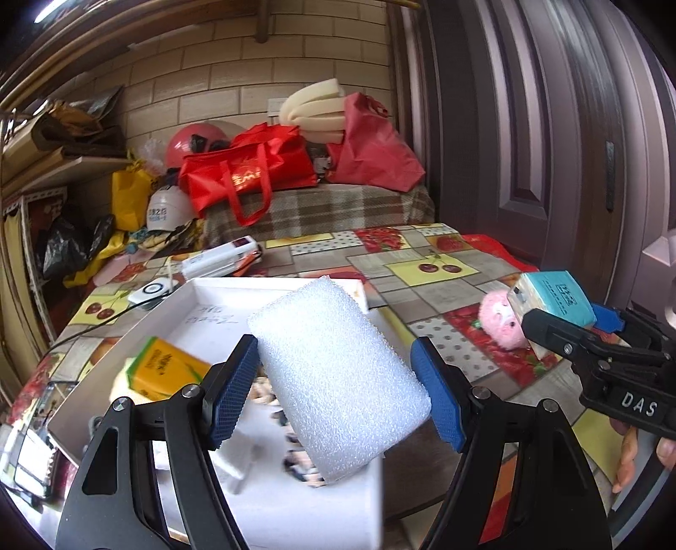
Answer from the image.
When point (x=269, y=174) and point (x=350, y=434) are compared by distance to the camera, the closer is point (x=350, y=434).
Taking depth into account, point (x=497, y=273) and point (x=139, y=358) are 53.4cm apart.
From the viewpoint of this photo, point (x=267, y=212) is 73.4cm away.
